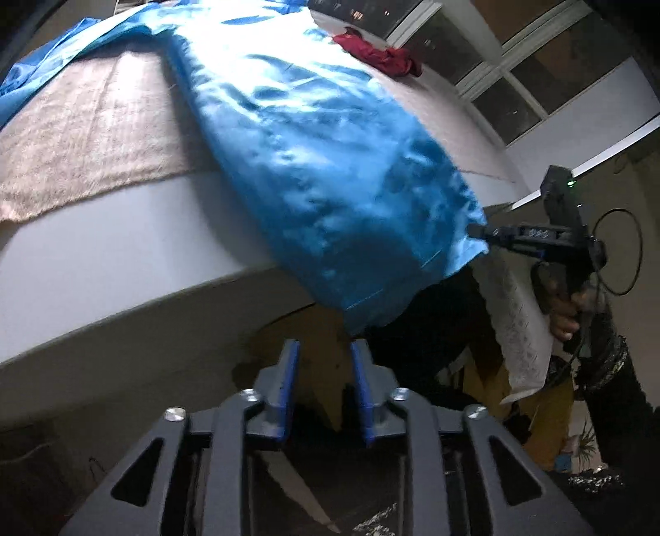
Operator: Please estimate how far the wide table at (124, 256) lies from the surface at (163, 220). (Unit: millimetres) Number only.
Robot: 31
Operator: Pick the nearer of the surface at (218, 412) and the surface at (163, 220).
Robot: surface at (218, 412)
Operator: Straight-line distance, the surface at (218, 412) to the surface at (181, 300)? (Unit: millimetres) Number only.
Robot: 78
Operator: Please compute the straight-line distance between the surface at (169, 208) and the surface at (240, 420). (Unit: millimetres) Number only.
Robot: 122
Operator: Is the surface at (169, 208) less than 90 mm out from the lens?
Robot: no
